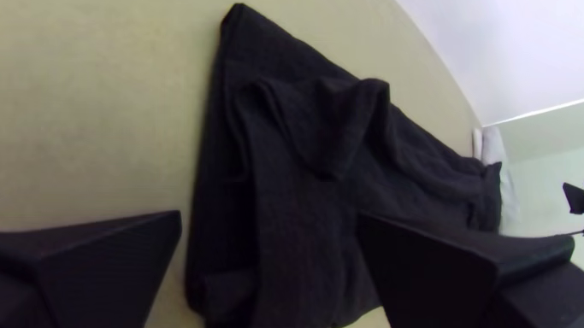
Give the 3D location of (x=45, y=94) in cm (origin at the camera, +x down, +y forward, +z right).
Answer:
(-2.5, 7.9, -9.1)

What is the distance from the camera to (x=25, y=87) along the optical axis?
0.07 m

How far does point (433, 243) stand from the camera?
66 millimetres

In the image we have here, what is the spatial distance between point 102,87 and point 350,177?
0.14m

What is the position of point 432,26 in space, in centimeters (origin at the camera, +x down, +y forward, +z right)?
(-30.8, 57.0, 33.0)

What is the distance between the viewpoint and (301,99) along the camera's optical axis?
15.1 cm

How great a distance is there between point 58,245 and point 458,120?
2.137 feet

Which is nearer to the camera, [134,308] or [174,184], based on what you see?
[134,308]

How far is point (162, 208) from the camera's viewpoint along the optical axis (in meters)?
0.11

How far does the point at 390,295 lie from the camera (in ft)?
0.28

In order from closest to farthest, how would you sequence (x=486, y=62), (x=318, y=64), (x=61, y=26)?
1. (x=61, y=26)
2. (x=318, y=64)
3. (x=486, y=62)

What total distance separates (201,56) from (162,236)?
0.09 metres

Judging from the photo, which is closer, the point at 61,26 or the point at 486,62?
the point at 61,26

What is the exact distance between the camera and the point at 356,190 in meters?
0.18

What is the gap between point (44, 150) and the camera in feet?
0.26

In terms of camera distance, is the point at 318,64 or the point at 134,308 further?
the point at 318,64

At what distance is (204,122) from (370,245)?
88 millimetres

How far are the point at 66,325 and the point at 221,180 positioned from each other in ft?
0.28

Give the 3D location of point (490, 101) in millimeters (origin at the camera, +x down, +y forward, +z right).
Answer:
(-226, 939, 776)

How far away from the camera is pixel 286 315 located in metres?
0.12

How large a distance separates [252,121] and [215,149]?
21mm

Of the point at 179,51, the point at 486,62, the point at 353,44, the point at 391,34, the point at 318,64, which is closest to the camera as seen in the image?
the point at 179,51

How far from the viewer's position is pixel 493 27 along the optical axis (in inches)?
21.58
